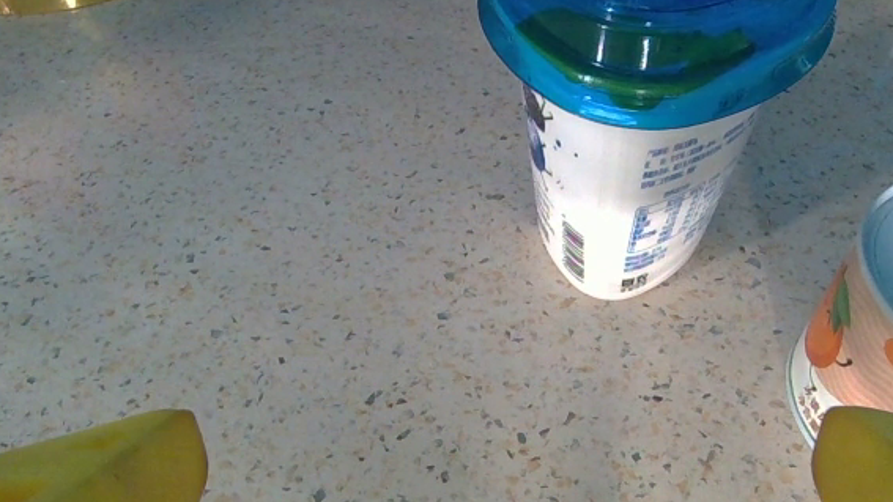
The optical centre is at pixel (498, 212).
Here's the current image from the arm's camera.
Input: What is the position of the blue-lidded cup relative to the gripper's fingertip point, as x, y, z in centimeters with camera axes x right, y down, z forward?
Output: (3.2, -6.1, 4.0)
